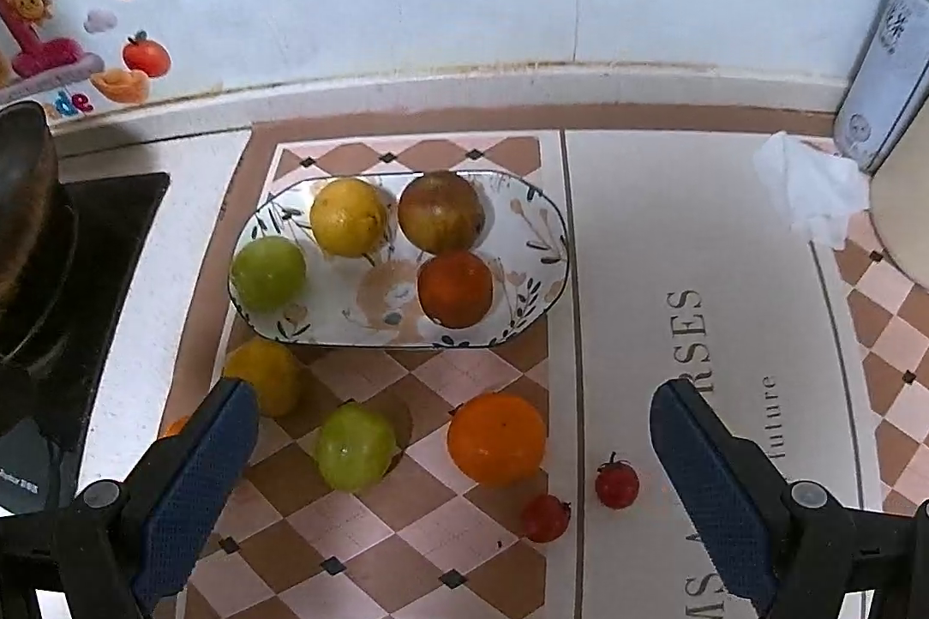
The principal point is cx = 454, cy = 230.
Prompt: where is the lemon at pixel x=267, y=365 relative to the camera? answer as x, y, z in centimeters, using x forward, y left, z up.
Response: (34.0, 12.6, -8.7)

Prompt: In centimeters, what is the displacement from the camera's optical center to the green apple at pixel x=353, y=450? Use the axes x forward, y left, z up.
Response: (30.8, 6.1, -13.2)

